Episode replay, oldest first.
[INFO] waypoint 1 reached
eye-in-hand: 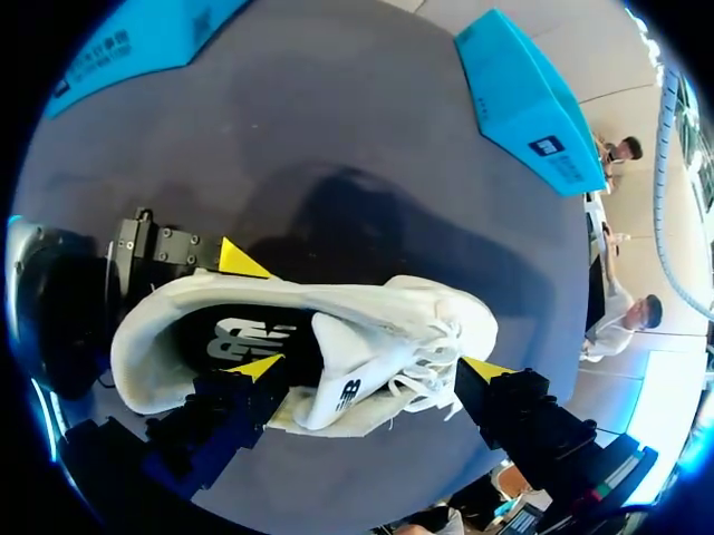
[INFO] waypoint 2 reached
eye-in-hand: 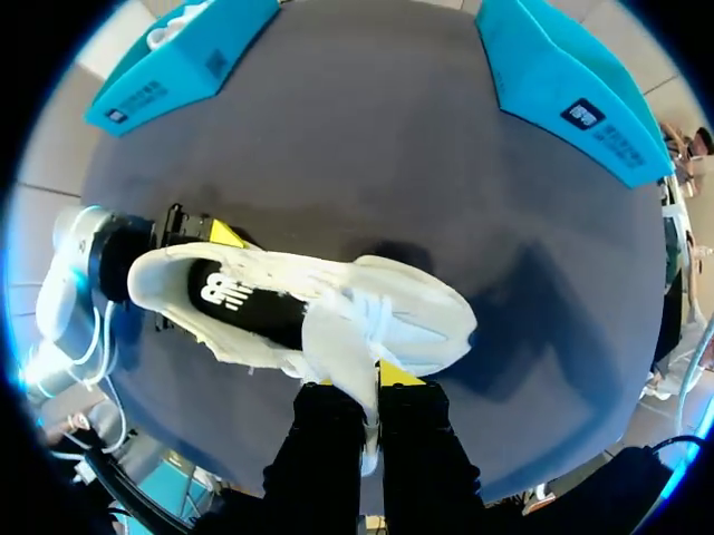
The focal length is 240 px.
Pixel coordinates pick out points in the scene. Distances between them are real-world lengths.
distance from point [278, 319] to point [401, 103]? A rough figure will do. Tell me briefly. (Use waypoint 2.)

It comes to 27 centimetres.

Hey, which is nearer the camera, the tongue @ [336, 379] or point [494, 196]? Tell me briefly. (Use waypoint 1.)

The tongue @ [336, 379] sits closer.

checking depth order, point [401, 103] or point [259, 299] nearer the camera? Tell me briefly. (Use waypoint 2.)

Point [259, 299] is closer to the camera.

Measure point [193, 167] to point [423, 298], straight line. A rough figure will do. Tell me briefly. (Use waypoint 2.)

32 centimetres or so.

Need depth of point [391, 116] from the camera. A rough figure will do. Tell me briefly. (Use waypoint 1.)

22 centimetres.

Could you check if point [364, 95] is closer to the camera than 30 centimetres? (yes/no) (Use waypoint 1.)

Yes.

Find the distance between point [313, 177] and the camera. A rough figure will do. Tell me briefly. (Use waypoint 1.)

It's roughly 19 centimetres from the lens.

